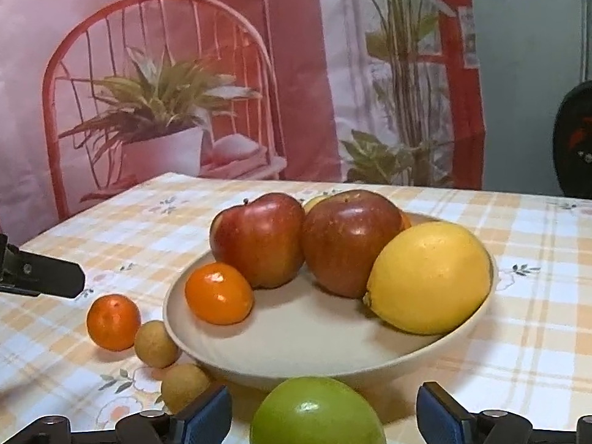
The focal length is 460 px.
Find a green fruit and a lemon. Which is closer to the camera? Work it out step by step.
Green fruit: at (316, 435), depth ≈ 12.4 cm
Lemon: at (428, 283), depth ≈ 21.1 cm
Comparison: 12.4 < 21.1
Answer: green fruit
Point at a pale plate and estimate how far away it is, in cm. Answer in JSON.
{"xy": [299, 330], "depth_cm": 26.1}
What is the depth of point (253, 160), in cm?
81.1
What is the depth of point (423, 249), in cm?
21.8
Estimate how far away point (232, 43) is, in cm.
70.3
